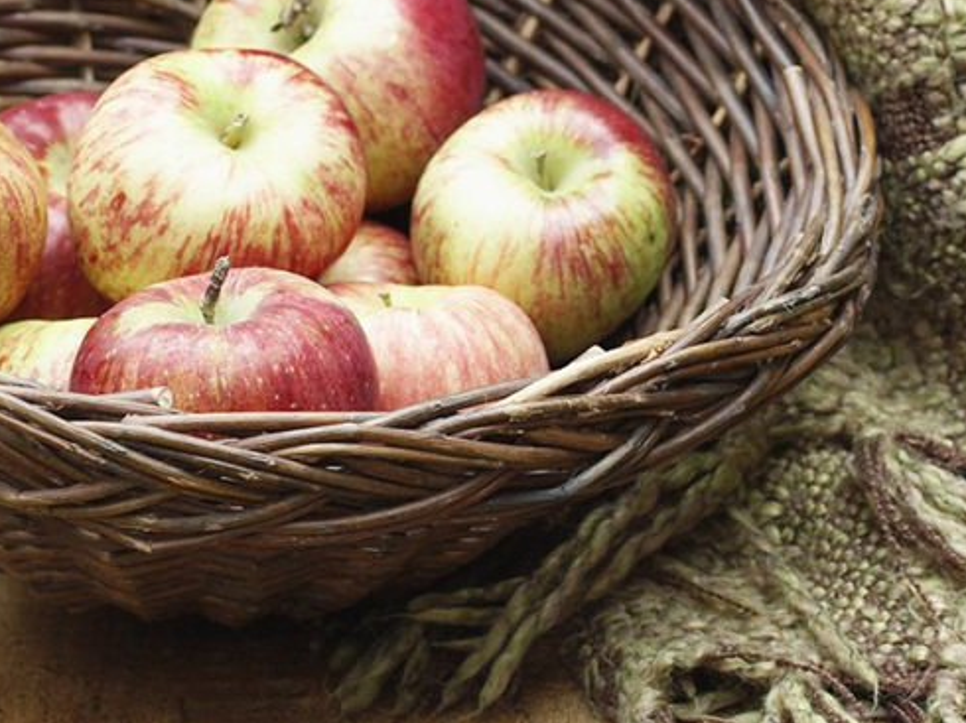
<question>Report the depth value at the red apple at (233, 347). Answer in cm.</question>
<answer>102.7 centimeters</answer>
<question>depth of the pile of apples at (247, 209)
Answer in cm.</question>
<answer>110.1 centimeters</answer>
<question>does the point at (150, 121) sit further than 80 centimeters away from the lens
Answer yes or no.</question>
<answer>Yes</answer>
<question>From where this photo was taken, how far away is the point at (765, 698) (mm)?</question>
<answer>1077 millimeters</answer>
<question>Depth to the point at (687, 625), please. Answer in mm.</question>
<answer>1099 millimeters</answer>
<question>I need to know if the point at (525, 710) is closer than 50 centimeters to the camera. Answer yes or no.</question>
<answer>No</answer>
